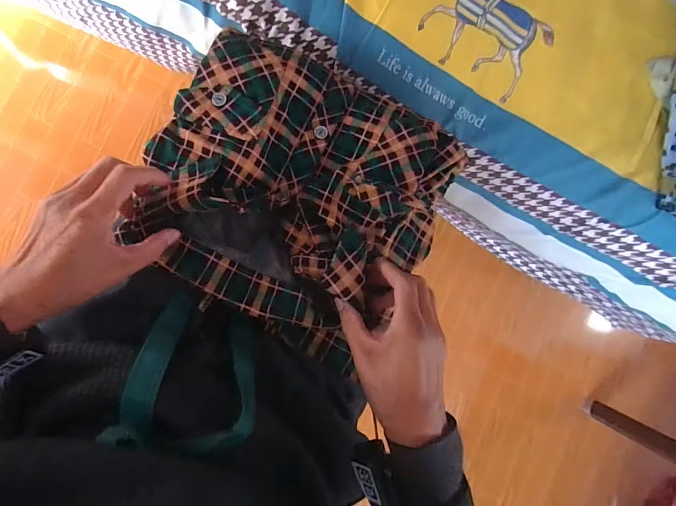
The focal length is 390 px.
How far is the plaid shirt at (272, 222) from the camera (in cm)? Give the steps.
Opposite edges: (174, 99), (427, 254)
Physical size: about 30.2 cm
Apparent size = sqrt((427 - 174)^2 + (254 - 99)^2) = 297 px
Depth = focal length * physical size / apparent size = 390 * 30.2 / 297 = 39.7 cm
